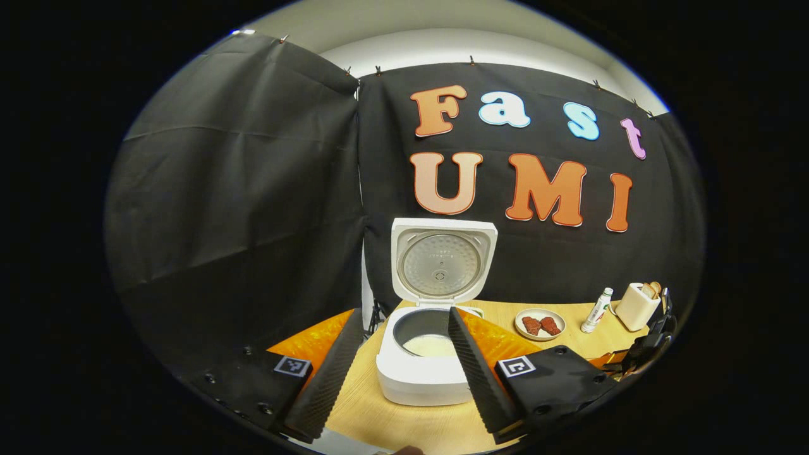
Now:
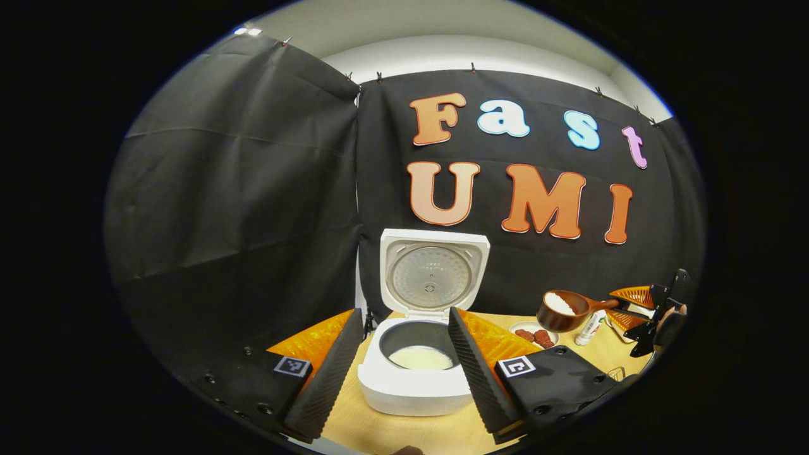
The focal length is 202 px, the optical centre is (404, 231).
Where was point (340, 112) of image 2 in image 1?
[341, 106]
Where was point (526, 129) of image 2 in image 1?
[526, 120]
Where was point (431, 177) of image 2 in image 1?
[434, 167]
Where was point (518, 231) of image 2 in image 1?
[522, 219]
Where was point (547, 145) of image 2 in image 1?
[548, 135]
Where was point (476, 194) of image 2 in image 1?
[479, 184]
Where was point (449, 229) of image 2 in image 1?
[455, 217]
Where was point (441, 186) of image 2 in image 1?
[445, 176]
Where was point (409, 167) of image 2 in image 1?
[412, 158]
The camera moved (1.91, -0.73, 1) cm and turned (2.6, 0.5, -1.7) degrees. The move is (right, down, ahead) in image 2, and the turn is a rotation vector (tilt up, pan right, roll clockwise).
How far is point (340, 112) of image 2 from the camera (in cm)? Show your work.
Match in image 1: (341, 106)
Lens distortion: too large to triangulate
Depth ~ 86.9 cm
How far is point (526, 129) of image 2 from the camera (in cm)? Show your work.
Match in image 1: (526, 120)
Lens distortion: too large to triangulate
Depth ~ 67.2 cm
